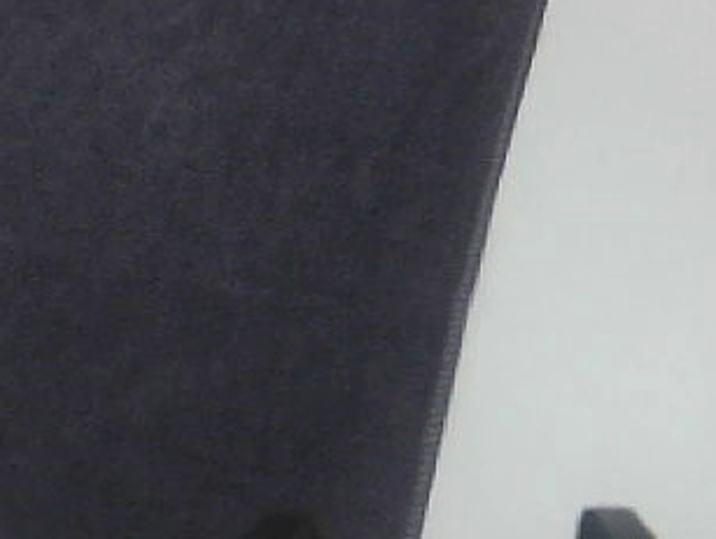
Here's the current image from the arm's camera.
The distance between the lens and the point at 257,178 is 438 mm.
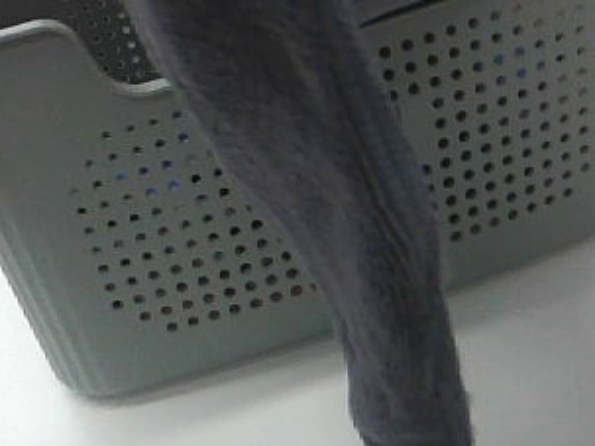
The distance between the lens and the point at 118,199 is 406 mm.
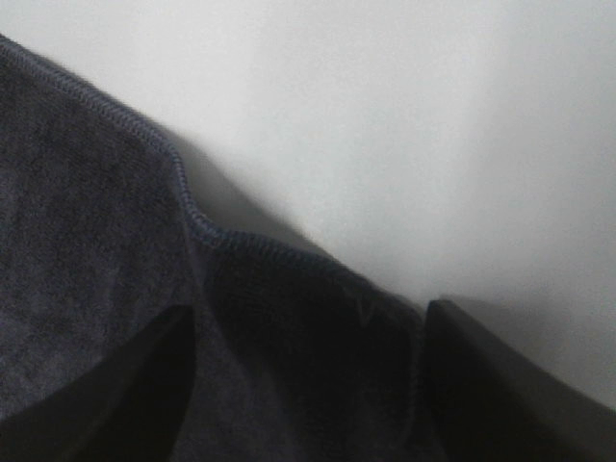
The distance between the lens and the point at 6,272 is 159 mm.
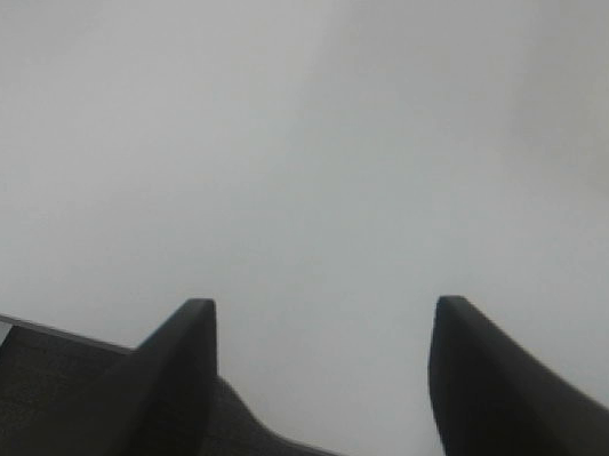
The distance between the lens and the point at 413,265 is 366 mm.
